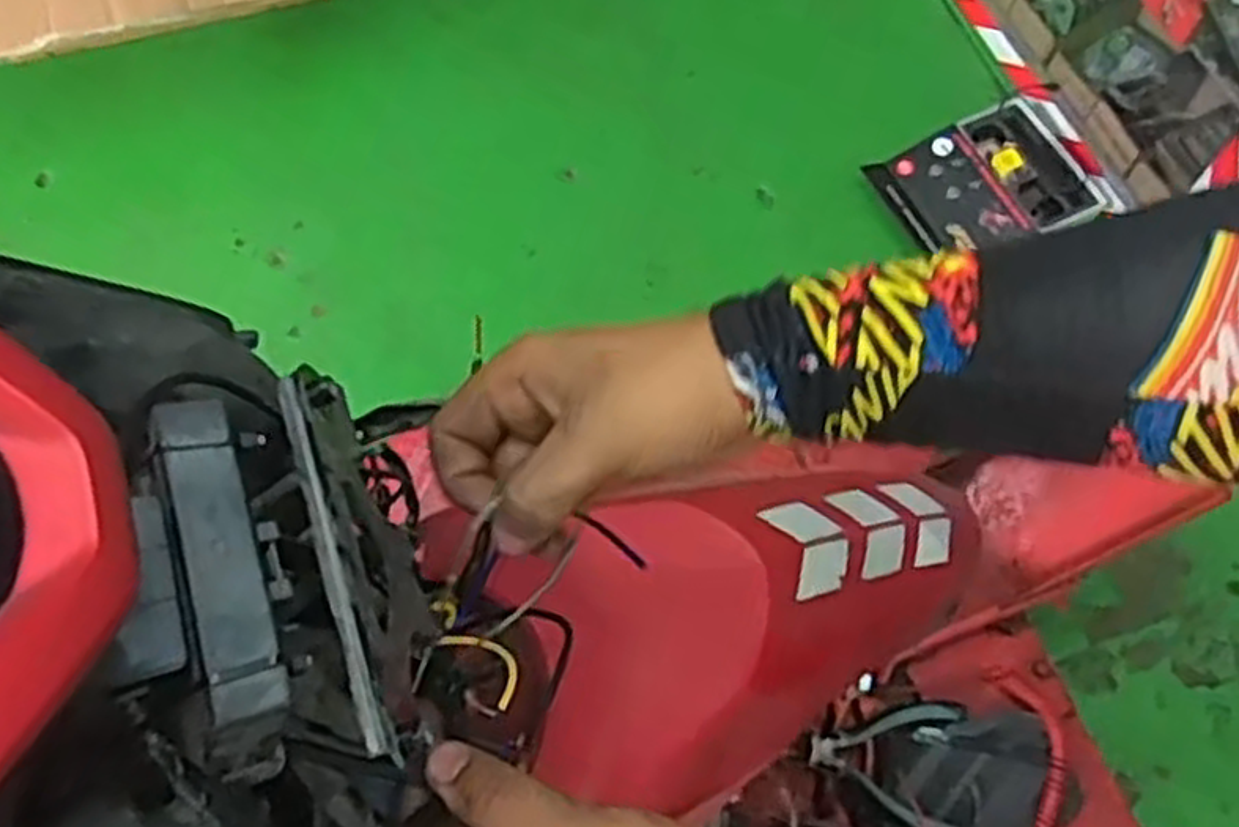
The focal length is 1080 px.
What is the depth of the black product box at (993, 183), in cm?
161.4
